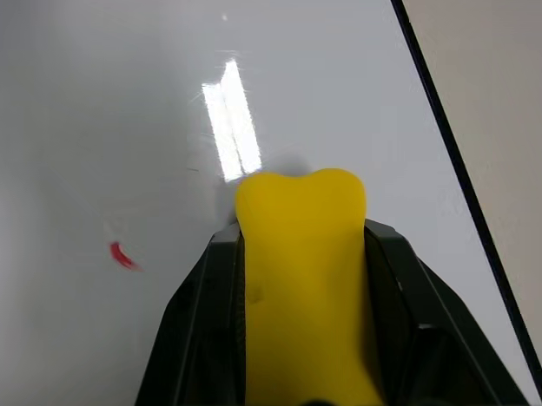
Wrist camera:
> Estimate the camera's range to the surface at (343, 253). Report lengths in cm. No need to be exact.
approximately 8 cm
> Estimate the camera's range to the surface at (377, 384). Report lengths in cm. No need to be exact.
approximately 7 cm
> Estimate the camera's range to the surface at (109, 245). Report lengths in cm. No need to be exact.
approximately 10 cm
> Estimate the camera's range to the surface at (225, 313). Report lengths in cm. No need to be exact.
approximately 6 cm
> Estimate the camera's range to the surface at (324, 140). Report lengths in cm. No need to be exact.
approximately 12 cm
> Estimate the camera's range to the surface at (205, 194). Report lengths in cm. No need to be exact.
approximately 11 cm
